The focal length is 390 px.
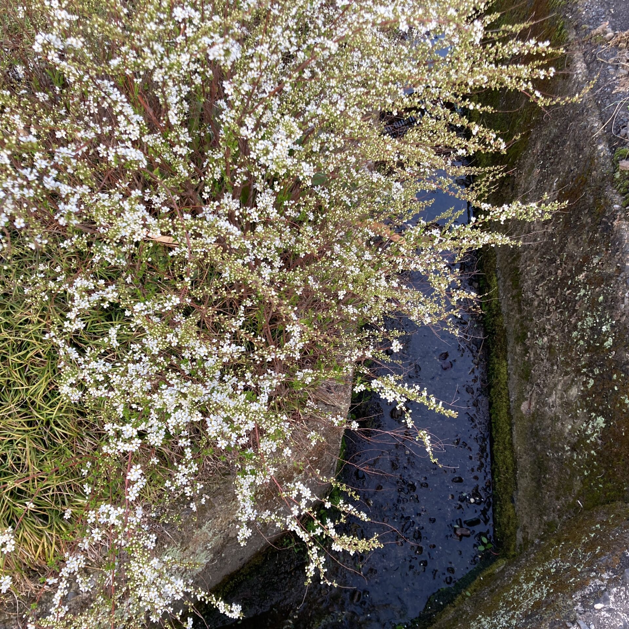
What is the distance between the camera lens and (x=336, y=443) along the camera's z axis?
11.1 ft

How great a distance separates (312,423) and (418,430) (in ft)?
2.74

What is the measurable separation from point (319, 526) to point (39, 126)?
3.49 meters

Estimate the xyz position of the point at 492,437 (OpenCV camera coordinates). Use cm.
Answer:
(189, 130, 413)

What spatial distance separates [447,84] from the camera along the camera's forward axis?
7.49 feet

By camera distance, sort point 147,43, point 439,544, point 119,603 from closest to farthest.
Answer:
point 147,43 < point 119,603 < point 439,544

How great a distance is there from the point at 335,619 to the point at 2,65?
5009 millimetres

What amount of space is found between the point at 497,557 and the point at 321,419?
2285 millimetres

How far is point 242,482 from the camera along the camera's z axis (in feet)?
8.00

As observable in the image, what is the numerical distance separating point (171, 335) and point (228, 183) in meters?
1.01

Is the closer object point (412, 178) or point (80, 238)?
point (80, 238)

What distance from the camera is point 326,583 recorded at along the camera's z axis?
138 inches

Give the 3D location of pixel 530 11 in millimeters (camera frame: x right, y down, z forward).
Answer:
(2779, -3890, 5004)

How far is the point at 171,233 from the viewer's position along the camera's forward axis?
2.11 meters

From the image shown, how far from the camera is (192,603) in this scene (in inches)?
97.7

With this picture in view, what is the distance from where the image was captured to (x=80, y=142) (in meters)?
2.19

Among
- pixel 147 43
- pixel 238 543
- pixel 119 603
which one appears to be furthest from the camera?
pixel 238 543

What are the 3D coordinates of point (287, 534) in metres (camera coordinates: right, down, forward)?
(-0.25, 2.01, 3.55)

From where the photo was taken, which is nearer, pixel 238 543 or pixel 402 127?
pixel 238 543

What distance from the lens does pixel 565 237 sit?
3682 mm

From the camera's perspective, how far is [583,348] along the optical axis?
3.32 m

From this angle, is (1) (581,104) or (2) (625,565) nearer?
(2) (625,565)

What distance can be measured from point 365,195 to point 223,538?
2.92 metres
